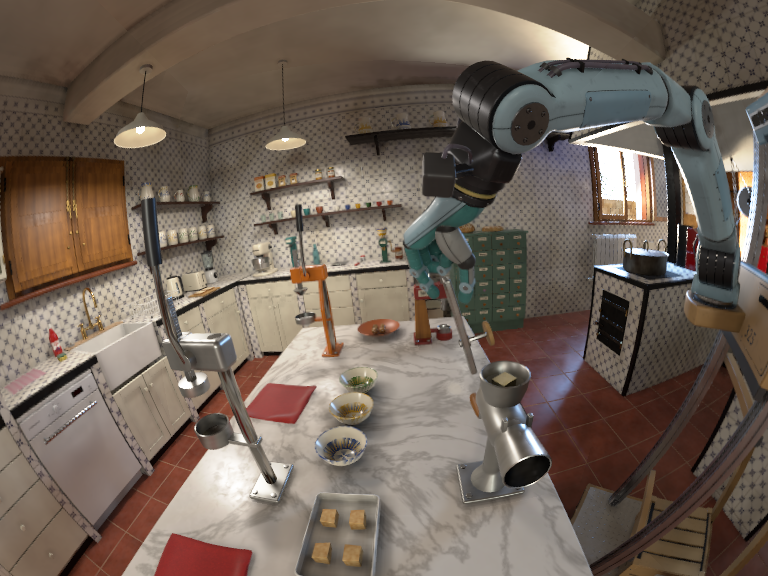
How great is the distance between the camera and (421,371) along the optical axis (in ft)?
3.189

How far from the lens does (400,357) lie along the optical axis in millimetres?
1090

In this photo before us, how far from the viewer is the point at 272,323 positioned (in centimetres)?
291.0

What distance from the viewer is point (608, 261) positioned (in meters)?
2.939

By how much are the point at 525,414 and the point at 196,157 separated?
391.9 cm

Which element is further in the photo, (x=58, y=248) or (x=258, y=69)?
(x=258, y=69)

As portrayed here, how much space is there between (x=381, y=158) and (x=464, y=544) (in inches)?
127.82

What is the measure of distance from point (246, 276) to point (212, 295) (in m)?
0.739

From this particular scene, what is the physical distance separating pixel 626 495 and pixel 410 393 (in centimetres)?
109.3

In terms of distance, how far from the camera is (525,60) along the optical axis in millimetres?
1995

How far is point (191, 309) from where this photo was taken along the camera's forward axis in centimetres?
205.9

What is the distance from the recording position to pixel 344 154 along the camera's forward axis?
9.837 feet

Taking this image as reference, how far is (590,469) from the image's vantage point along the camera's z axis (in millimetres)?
1109

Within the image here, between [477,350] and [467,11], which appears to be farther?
[467,11]

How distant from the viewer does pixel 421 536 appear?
38.2cm

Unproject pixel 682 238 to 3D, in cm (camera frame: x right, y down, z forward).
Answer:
(269.7, -44.7, 159.0)

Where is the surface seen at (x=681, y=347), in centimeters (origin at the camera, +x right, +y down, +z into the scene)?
(246.7, 49.3, 145.4)

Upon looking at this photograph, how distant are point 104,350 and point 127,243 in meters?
1.110

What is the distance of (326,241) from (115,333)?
240.1cm

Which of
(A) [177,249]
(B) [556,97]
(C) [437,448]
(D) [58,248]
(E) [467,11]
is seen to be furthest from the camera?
(A) [177,249]

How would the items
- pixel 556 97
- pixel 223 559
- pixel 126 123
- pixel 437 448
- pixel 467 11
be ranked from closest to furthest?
pixel 556 97
pixel 223 559
pixel 437 448
pixel 467 11
pixel 126 123

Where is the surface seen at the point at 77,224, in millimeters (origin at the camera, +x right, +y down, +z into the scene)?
(-2244, -465, 1224)

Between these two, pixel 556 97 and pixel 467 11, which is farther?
pixel 467 11
